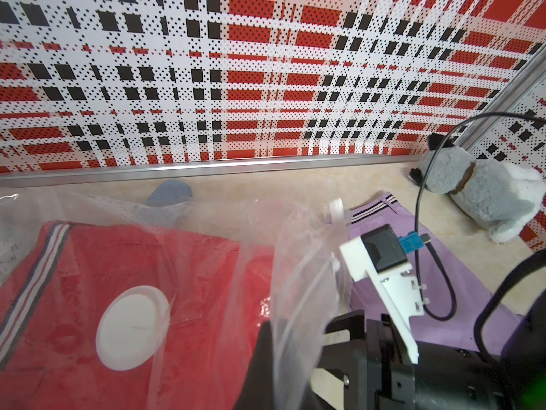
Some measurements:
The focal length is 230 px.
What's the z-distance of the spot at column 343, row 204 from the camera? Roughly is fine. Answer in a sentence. Along the camera's viewing axis, the spot at column 343, row 204 is 20in out.
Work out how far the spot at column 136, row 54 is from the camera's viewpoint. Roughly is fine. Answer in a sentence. The spot at column 136, row 54 has a depth from the camera of 14in.
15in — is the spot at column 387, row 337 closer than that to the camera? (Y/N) Y.
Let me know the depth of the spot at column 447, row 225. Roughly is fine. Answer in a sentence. The z-distance from the camera to the spot at column 447, row 225 is 21in.
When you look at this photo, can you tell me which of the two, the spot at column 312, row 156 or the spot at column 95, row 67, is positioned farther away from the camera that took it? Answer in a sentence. Of the spot at column 312, row 156 and the spot at column 95, row 67, the one sitting further away is the spot at column 312, row 156.
